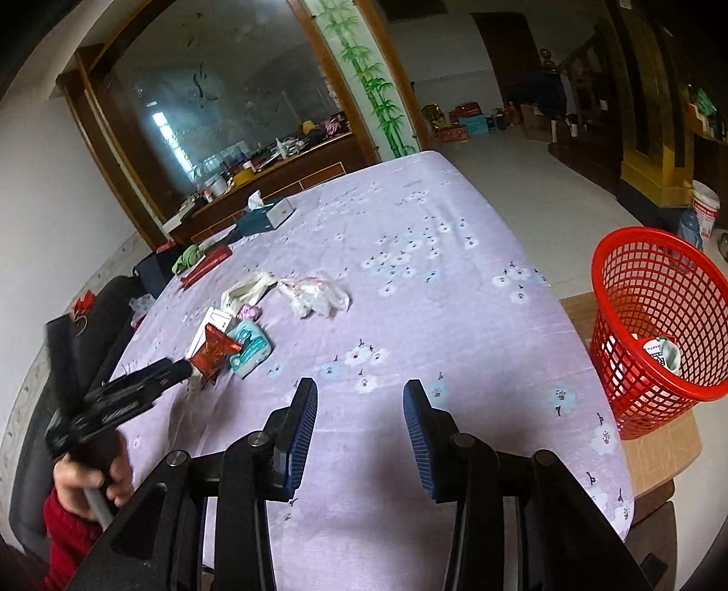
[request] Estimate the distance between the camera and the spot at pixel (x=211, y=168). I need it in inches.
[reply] 48.3 in.
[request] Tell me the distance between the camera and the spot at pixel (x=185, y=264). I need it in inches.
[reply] 29.9 in, roughly.
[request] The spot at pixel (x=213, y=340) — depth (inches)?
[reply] 11.9 in.
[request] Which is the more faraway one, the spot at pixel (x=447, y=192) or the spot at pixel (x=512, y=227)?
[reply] The spot at pixel (x=512, y=227) is the more distant one.
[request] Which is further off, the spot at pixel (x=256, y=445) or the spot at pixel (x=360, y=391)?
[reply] It would be the spot at pixel (x=360, y=391).
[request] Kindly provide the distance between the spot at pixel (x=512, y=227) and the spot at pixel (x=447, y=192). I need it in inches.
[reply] Estimated: 55.3 in.
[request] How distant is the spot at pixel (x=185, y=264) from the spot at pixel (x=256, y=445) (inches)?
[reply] They're about 34.9 in apart.
